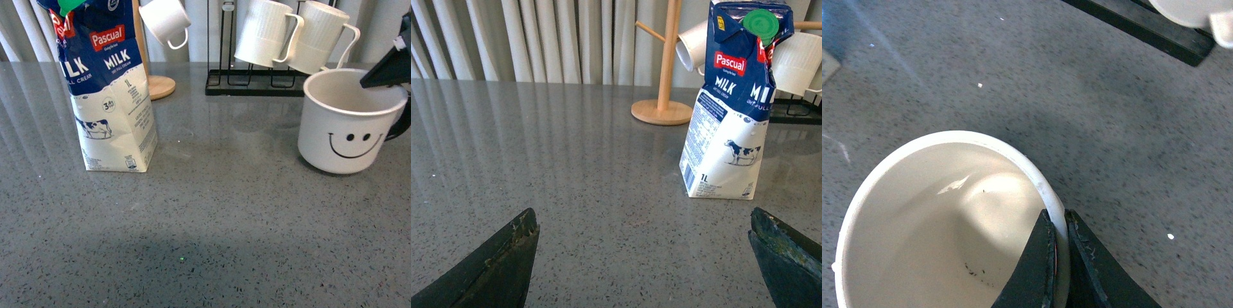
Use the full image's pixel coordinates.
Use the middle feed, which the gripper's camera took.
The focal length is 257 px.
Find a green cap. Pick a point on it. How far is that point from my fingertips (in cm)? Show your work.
Where the fingertips would meet: at (638, 212), depth ≈ 10.2 cm
Green cap: at (760, 24), depth ≈ 21.4 cm
Ahead = object depth - fingertip depth = 21.4 - 10.2 = 11.2 cm
Right of the fingertips ≈ 11.3 cm
Down from the fingertips ≈ -13.4 cm
Distance = sqrt(ahead^2 + right^2 + down^2) = sqrt(11.2^2 + 11.3^2 + (-13.4)^2) = 20.8 cm
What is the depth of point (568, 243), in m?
0.227
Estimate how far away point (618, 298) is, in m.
0.184
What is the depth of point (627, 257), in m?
0.216
